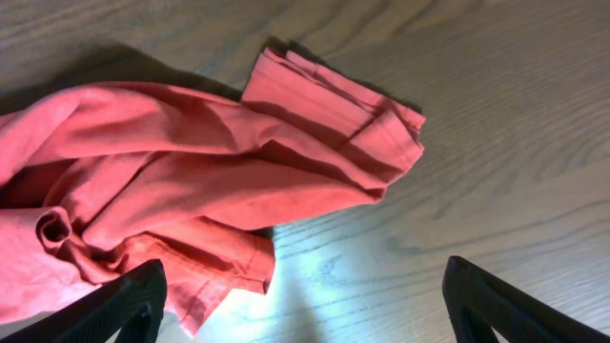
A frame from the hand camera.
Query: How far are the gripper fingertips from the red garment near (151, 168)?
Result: 163 millimetres
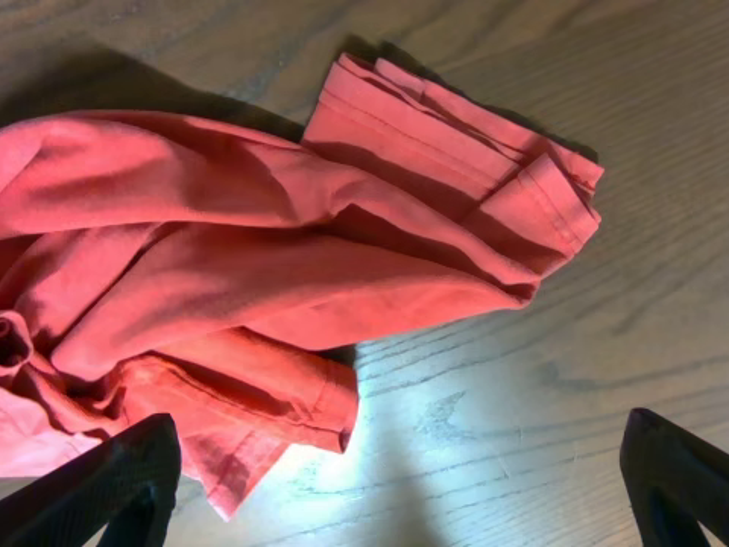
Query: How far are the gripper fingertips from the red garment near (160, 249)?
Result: 162 millimetres
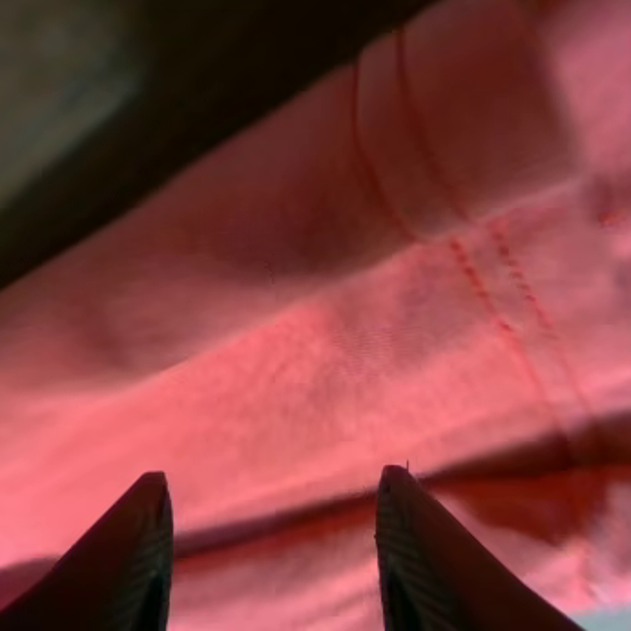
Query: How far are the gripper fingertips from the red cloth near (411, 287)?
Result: 43 millimetres
